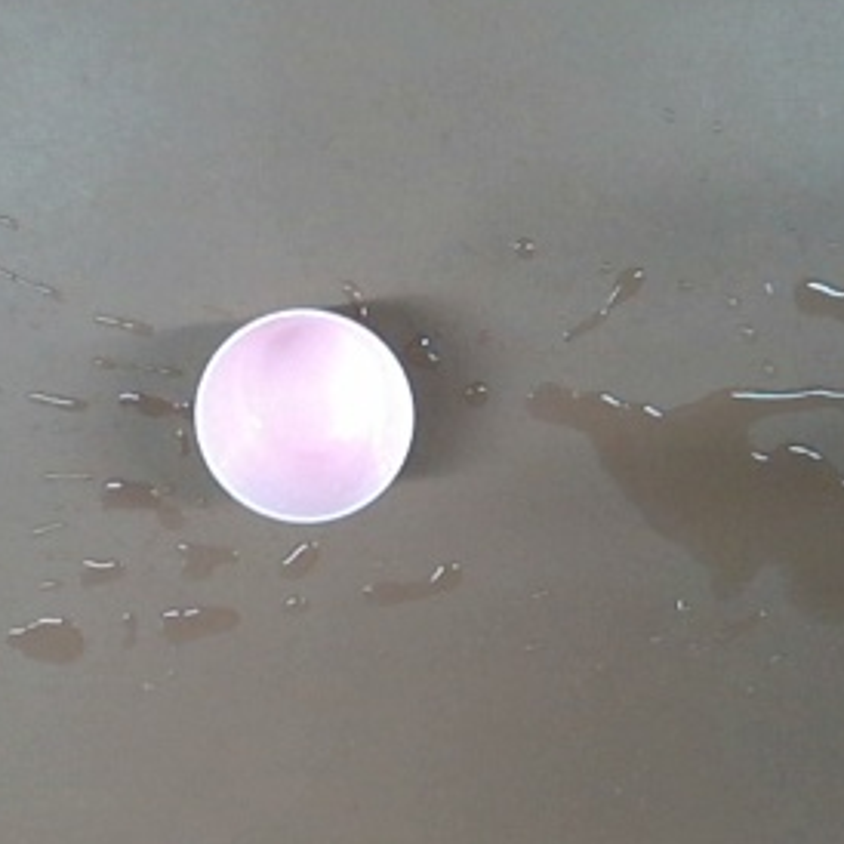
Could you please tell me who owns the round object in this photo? I'm sorry, but I can't tell who owns it from the photo.
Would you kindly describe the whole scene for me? A round, pale pink and white object that looks like a cup seen from above sits on a dull grey-brown surface. Drops and streaks of liquid are scattered around it, and a larger puddle spreads out on the right side.
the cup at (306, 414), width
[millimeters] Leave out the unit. 79
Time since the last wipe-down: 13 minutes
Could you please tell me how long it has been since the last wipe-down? It has been 13 minutes since the last wipe-down.
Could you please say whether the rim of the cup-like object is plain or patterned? The rim looks plain and white, with no visible pattern.
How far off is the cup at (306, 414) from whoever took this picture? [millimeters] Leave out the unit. 501
